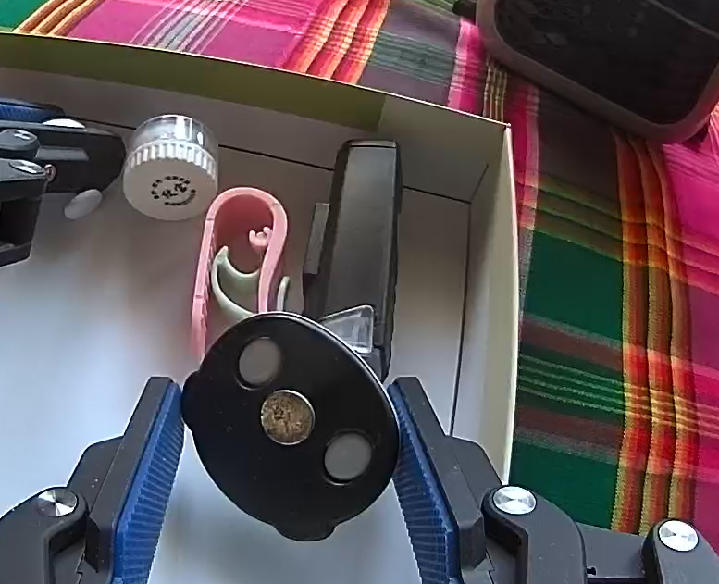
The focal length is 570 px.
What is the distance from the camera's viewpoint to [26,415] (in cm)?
12.3

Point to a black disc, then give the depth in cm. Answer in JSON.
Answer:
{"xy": [289, 426], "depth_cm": 10.9}

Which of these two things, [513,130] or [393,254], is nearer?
[393,254]

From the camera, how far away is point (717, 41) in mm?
172

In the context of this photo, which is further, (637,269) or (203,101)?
(637,269)

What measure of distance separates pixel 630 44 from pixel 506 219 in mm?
118

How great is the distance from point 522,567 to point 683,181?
0.213 m

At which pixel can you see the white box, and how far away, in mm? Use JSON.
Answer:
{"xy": [486, 278], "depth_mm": 149}

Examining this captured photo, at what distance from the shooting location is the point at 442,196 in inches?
7.22

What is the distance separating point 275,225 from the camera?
0.145 m

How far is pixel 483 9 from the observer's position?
219mm

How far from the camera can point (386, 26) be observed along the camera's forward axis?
24.4cm

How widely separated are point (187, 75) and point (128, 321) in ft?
0.249

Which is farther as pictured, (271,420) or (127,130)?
(127,130)

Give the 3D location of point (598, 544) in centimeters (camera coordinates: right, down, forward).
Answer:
(3.9, 4.0, 7.8)

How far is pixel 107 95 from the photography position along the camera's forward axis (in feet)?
0.546

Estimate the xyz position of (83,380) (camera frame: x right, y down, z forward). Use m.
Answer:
(-0.069, 0.024, 0.131)

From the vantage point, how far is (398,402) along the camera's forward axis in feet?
0.376

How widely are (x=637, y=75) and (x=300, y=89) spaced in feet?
0.462
